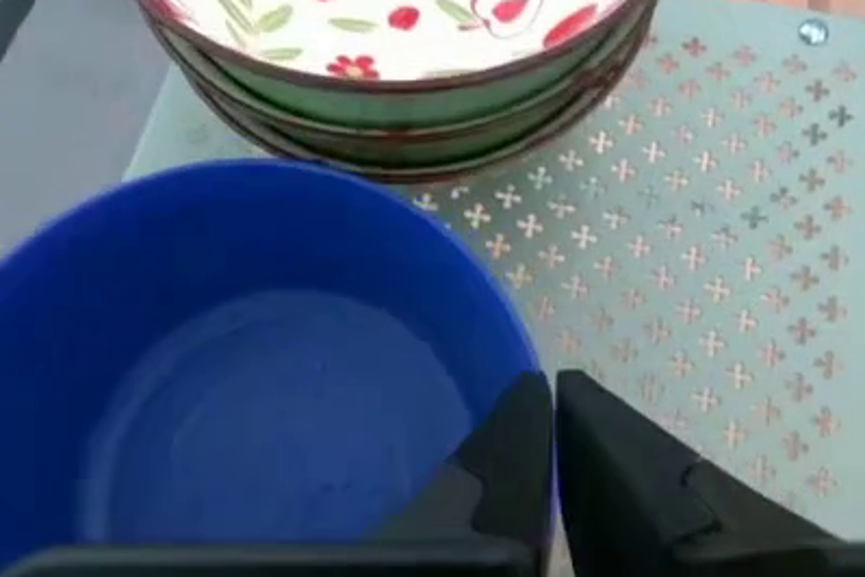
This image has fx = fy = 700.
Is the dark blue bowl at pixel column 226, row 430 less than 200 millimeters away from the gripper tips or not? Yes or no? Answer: yes
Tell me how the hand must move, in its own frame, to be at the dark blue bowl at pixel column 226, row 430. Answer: left: 73 millimeters, down: 33 millimeters, forward: 48 millimeters
